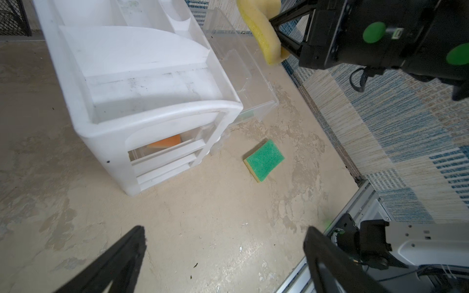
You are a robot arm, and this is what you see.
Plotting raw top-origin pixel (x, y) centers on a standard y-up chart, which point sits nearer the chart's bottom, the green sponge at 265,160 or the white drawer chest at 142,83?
the white drawer chest
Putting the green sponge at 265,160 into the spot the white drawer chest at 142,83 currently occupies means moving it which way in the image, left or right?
left
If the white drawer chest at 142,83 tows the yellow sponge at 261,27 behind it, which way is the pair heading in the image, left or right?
left
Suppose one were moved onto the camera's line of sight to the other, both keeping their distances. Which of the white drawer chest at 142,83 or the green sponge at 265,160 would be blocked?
the green sponge
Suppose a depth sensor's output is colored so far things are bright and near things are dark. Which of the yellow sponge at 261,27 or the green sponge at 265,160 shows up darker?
the yellow sponge
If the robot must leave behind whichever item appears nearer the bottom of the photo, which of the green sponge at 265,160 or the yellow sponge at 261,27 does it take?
the yellow sponge
